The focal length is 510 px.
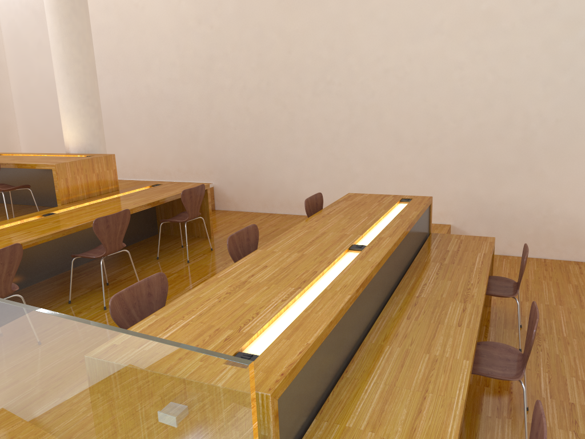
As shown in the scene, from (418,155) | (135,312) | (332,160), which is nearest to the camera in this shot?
(135,312)

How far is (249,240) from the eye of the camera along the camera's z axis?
3.27m

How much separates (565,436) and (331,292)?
1.55 m

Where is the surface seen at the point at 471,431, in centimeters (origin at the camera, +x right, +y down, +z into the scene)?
(97, 116, 276)

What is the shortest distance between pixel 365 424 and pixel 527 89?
4407mm

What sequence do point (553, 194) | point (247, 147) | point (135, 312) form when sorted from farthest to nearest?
point (247, 147)
point (553, 194)
point (135, 312)

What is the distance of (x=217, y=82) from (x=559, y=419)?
532 cm

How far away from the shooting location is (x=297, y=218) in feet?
20.8

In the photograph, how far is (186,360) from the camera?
155 cm

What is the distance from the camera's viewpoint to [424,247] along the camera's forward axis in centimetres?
401

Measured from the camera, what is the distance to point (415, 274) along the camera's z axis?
343 centimetres

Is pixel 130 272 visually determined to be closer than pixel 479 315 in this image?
No

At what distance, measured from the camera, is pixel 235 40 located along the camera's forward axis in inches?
249

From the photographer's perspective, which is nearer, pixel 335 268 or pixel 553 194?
pixel 335 268

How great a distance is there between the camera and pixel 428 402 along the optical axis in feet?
6.65

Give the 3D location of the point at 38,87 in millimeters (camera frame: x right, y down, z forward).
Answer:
(-3934, -2049, 7849)

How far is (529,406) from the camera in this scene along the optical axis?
2.96 meters

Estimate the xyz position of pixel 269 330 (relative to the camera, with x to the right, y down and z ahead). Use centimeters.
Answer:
(-9, 45, 205)

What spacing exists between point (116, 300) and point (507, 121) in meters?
4.54

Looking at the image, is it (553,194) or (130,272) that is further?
(553,194)

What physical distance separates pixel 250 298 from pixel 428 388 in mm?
866

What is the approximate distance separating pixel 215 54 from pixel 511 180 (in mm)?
3892

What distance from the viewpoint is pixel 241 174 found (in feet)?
22.1
